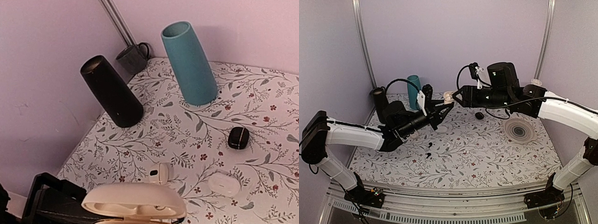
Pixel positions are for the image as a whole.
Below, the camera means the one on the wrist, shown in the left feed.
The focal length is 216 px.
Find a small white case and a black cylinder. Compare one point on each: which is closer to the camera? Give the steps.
Small white case: pixel (224, 183), depth ≈ 39.0 cm
Black cylinder: pixel (112, 92), depth ≈ 53.8 cm
Comparison: 39.0 < 53.8
Closer to the camera: small white case
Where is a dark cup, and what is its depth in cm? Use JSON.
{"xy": [131, 58], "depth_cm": 75.8}
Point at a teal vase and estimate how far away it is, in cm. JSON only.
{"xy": [190, 64], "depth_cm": 46.4}
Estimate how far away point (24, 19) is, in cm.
49.6
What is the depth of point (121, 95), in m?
0.556
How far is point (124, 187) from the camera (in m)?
0.100
